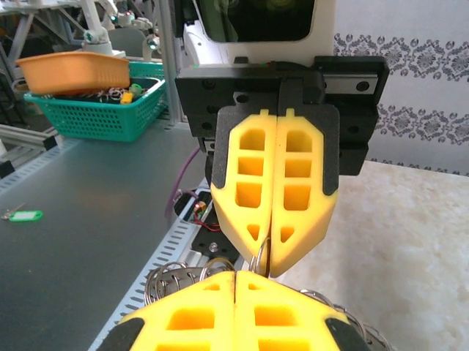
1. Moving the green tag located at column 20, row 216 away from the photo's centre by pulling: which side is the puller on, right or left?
left
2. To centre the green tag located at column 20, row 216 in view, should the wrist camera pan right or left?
left
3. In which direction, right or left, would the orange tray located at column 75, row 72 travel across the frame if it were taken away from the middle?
left
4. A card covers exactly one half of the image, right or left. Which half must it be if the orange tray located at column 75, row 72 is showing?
right
